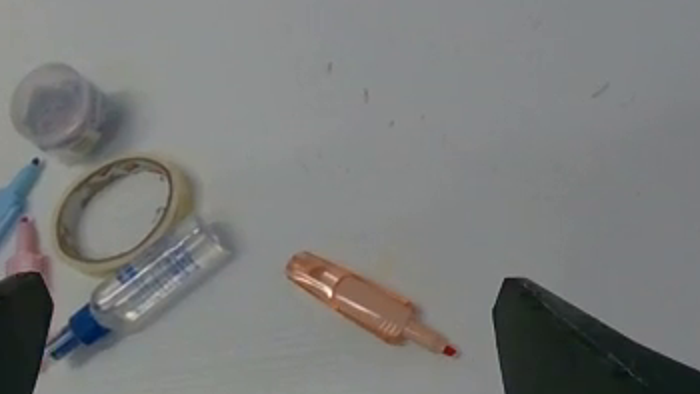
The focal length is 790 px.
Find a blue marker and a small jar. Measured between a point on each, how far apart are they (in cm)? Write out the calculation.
Blue marker: pixel (7, 205), depth ≈ 56.3 cm
Small jar: pixel (61, 111), depth ≈ 54.0 cm
Difference in the image plane ≈ 8.0 cm
Depth difference = 56.3 − 54.0 = 2.3 cm
Distance = √(difference in the image plane² + depth difference²) = √(8.0² + 2.3²) = 8.3 cm
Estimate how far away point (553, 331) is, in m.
0.12
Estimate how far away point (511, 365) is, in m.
0.14
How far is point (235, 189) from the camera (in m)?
0.53
